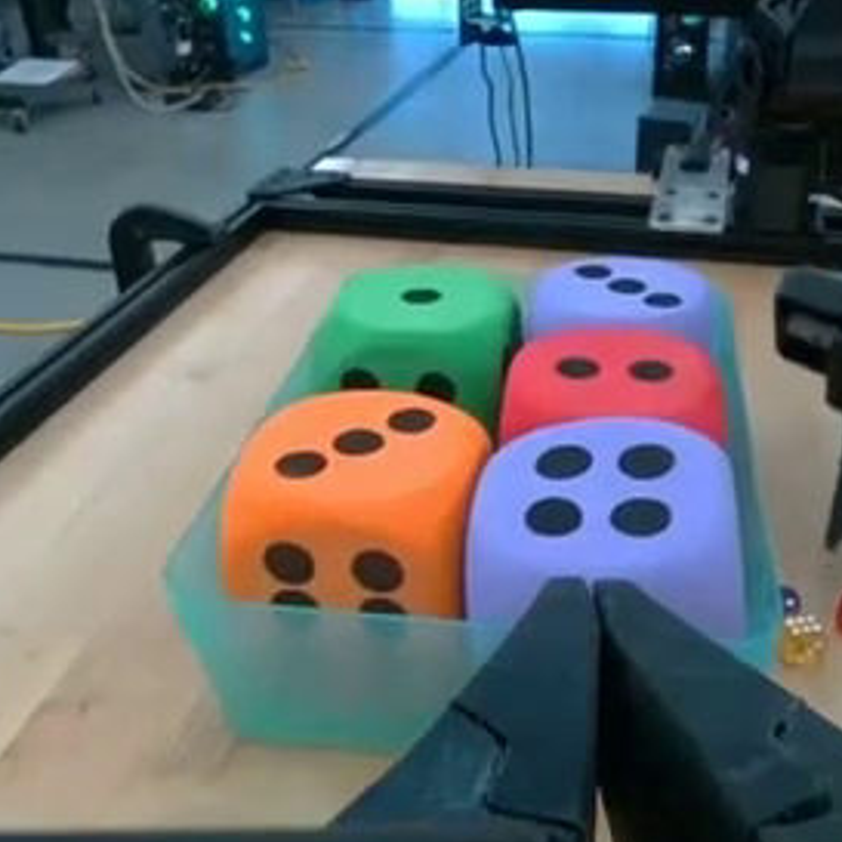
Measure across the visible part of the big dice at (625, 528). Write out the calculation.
True size ≈ 7.7 cm
Edges: (470, 528), (738, 528)
Apparent size = 738 − 470 = 268 px
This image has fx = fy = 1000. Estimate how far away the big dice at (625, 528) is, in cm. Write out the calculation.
Distance from the camera = focal length × true size / apparent size = 1000 × 7.7 / 268 = 28.7 cm
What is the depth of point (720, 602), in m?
0.28
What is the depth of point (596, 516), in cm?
28.9
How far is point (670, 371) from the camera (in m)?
0.37
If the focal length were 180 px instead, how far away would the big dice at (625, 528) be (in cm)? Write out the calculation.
Distance from the camera = focal length × true size / apparent size = 180 × 7.7 / 268 = 5.2 cm
